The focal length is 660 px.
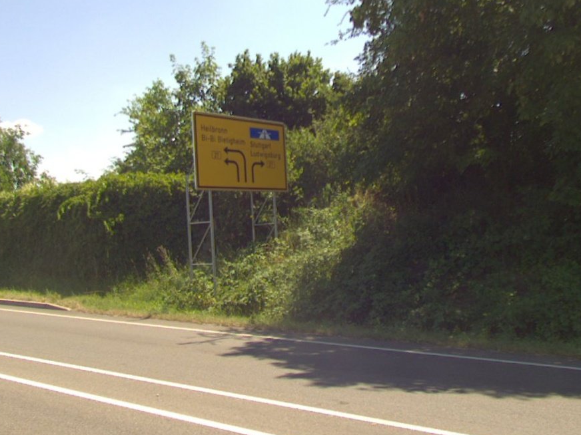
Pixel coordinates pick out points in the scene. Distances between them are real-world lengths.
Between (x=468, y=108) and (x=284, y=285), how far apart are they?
523 cm

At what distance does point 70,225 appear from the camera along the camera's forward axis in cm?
1912

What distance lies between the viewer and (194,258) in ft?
60.8

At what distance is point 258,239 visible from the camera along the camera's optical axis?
57.9ft

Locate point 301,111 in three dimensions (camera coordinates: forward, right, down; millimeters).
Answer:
(21830, 310, -3337)

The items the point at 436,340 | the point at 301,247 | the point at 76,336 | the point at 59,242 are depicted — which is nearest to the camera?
the point at 436,340

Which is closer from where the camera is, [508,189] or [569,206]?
[569,206]

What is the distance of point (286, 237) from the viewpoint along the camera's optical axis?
17795mm

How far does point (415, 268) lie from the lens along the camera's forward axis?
14480mm

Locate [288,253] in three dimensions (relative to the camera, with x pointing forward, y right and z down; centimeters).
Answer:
(1662, -6, 87)

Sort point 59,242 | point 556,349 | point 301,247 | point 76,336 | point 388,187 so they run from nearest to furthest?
1. point 556,349
2. point 76,336
3. point 301,247
4. point 388,187
5. point 59,242

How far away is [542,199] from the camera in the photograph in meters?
13.4

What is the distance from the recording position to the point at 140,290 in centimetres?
1686

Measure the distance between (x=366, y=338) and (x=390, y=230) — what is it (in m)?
6.11

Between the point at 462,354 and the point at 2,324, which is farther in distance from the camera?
the point at 2,324

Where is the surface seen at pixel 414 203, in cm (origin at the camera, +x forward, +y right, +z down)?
(1681, 302, -33)

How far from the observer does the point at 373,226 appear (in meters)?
16.4

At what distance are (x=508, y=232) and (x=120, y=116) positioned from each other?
18.2 metres

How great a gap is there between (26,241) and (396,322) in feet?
45.6

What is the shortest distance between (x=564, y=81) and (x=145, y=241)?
452 inches

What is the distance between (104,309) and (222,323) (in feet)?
12.1

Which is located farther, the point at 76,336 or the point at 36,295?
the point at 36,295

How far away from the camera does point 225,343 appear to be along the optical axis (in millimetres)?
10286
